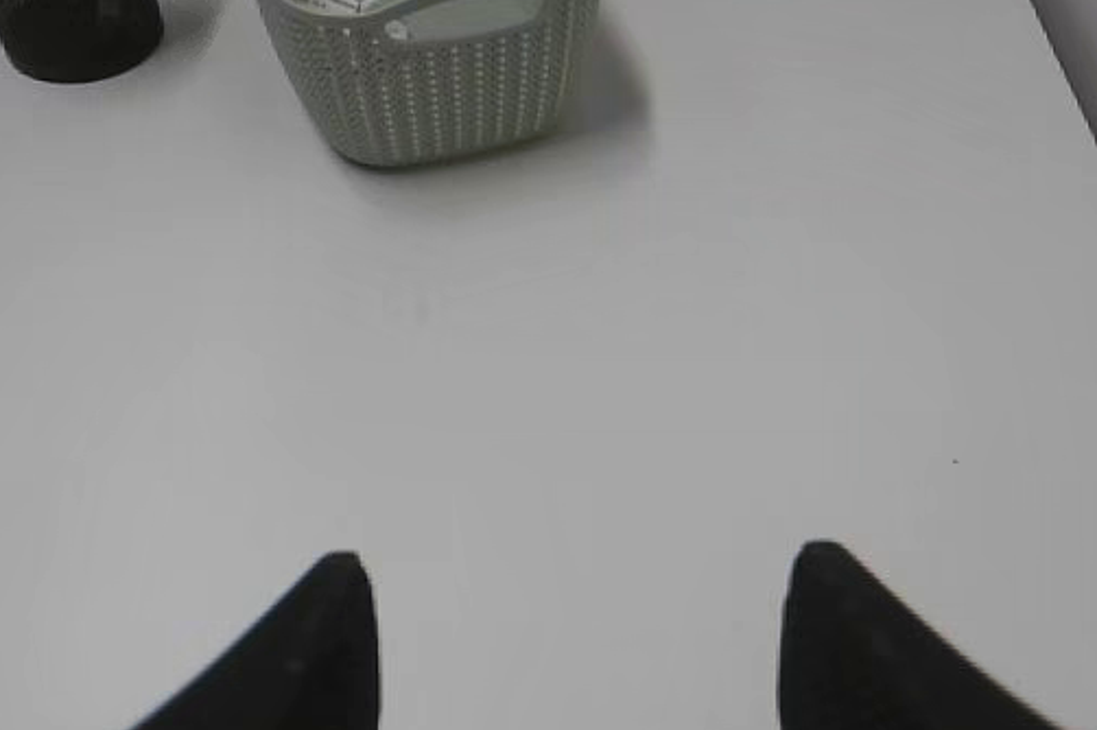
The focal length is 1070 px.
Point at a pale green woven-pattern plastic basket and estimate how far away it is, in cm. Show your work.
Pixel: (429, 20)
Edges: (274, 45), (582, 45)
Span in pixels = 582 - 274 = 308 px
Actual span ≈ 13.3 cm
Depth = focal length · actual span / span in pixels = 1070 · 13.3 / 308 = 46.2 cm
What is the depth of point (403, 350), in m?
0.43
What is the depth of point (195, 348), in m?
0.43
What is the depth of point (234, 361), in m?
0.43
